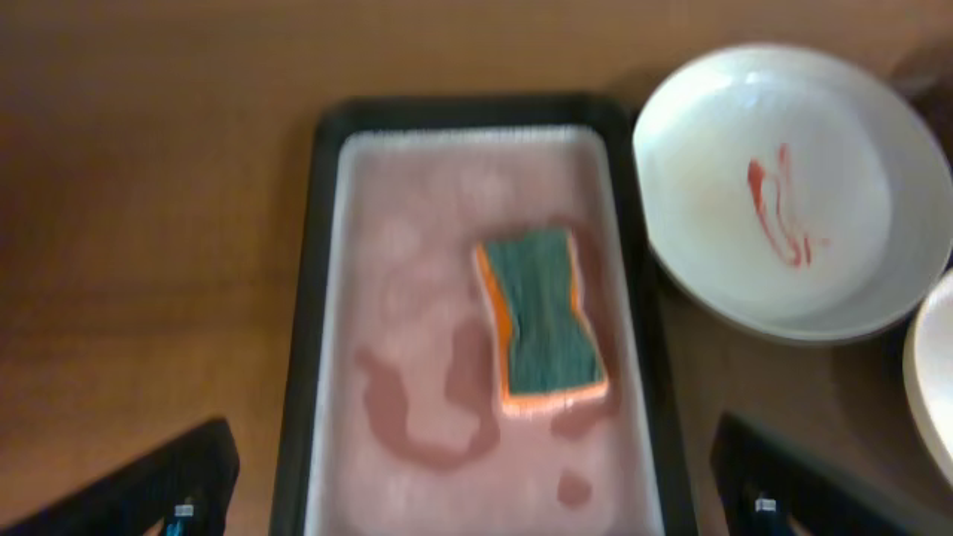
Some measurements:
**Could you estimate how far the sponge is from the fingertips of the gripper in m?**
0.173

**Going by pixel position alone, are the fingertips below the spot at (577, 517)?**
no

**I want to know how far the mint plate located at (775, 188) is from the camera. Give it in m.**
0.308

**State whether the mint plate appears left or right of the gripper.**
right

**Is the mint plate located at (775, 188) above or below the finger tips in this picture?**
above

